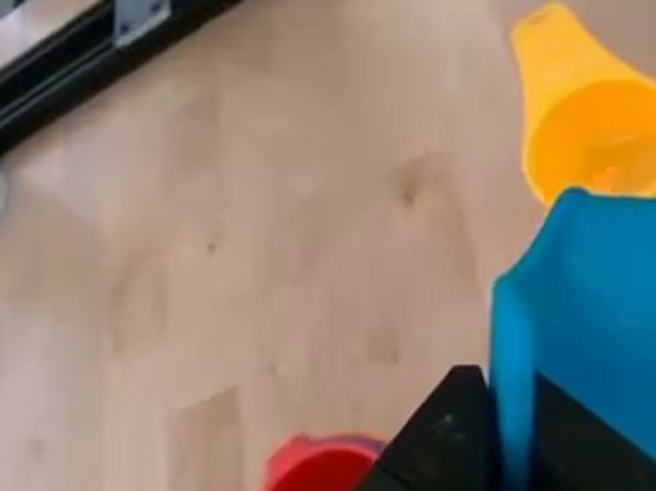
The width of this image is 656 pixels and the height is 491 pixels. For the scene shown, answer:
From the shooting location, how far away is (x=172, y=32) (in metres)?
0.573

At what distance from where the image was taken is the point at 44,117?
2.054 feet

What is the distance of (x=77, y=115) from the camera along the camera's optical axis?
615 mm

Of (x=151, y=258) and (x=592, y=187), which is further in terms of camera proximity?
(x=151, y=258)

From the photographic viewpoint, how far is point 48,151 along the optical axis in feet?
2.025

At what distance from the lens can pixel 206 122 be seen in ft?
1.699

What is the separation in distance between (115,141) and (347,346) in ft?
0.910

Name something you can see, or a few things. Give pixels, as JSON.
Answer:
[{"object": "light blue plastic measuring cup", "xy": [626, 337]}]

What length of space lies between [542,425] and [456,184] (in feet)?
0.989

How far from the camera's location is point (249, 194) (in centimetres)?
46.4

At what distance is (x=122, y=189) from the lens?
1.769 feet

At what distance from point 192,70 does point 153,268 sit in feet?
0.495

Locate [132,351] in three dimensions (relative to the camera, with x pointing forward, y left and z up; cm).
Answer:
(46.4, 11.1, -6.2)

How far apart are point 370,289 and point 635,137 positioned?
0.145m

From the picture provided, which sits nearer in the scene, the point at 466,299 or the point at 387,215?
the point at 466,299

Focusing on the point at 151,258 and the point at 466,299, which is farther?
the point at 151,258

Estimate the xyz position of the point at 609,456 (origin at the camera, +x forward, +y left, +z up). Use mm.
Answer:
(70, -27, -20)

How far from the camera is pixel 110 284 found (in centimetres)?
50.3
